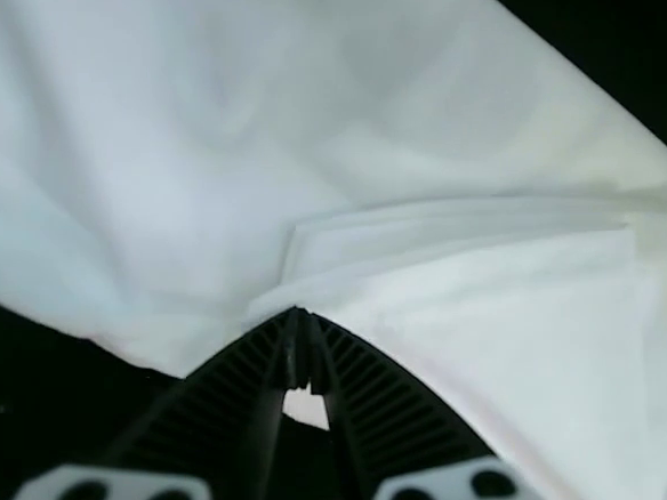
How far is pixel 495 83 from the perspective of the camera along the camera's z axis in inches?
6.07

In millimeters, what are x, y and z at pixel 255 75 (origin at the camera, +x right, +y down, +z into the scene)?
(-23, -51, 150)

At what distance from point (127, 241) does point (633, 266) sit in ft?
0.51

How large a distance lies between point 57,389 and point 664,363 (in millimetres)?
204

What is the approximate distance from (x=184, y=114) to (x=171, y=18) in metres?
0.03

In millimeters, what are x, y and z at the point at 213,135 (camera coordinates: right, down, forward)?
(-35, -33, 148)

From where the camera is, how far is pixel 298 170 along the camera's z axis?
15.3cm

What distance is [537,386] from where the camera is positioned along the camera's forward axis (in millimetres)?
173

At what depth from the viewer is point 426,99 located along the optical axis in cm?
15.5

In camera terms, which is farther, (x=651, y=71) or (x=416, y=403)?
(x=651, y=71)

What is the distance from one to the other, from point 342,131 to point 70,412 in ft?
0.44

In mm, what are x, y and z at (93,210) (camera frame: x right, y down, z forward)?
(-69, -11, 149)

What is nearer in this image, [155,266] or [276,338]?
[276,338]

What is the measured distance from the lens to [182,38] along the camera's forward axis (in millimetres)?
143

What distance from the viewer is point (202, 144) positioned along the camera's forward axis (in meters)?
0.15

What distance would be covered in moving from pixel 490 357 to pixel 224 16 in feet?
0.43

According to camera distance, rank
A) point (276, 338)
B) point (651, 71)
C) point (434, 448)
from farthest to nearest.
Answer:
point (651, 71)
point (276, 338)
point (434, 448)

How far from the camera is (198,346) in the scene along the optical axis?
0.16 meters

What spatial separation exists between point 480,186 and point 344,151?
0.04 m

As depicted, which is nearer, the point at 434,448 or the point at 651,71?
the point at 434,448

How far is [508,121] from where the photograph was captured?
158mm

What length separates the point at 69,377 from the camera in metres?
0.17

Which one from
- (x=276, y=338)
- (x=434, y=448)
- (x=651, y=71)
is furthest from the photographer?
(x=651, y=71)
